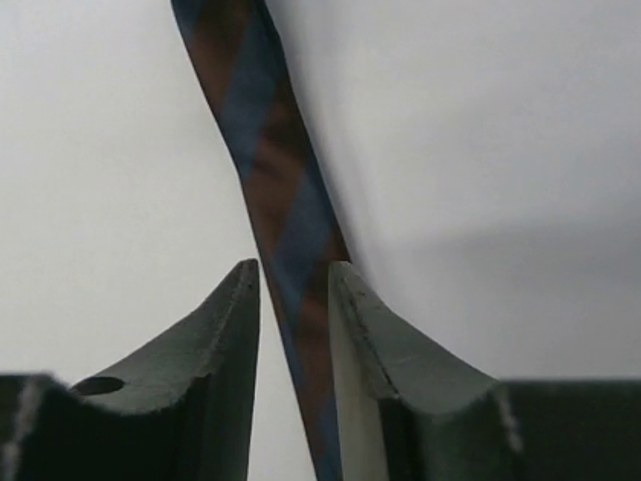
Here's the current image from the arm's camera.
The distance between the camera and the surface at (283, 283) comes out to 24.5cm.
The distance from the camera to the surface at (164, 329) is 27.2cm.
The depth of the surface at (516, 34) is 22.2cm.
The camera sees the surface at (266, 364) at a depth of 25.7cm.
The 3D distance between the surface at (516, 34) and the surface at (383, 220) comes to 8.7cm.
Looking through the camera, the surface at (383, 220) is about 24.0cm away.
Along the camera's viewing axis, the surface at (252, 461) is 26.1cm out.
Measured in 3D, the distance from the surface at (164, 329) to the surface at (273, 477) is 8.0cm.
